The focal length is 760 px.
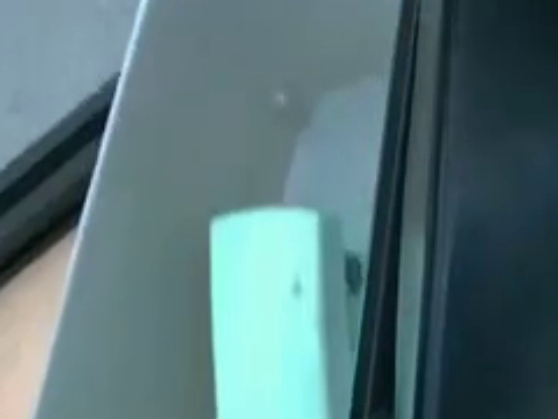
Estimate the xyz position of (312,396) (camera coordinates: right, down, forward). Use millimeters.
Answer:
(8, 42, 166)

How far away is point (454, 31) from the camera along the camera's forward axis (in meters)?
0.083

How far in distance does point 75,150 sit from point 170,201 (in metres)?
0.075

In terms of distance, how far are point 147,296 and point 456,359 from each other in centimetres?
12.5

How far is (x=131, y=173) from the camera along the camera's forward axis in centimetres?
17.4

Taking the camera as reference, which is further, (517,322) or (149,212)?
(149,212)

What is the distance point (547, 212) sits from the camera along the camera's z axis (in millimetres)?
70

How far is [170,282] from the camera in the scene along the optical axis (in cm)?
18.6

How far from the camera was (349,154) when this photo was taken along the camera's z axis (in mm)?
234

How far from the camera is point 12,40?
1.416 meters

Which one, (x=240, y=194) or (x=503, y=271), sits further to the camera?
(x=240, y=194)

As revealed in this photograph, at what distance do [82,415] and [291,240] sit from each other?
0.189 feet

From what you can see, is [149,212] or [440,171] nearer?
[440,171]

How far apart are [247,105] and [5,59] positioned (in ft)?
4.252

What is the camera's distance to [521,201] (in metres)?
0.071

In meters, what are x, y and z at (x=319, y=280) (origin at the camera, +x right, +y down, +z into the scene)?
(0.010, 0.016, 0.172)

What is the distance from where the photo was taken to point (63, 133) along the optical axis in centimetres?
24.9

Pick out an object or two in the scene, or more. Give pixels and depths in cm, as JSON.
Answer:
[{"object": "bin", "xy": [131, 310], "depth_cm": 17.7}]
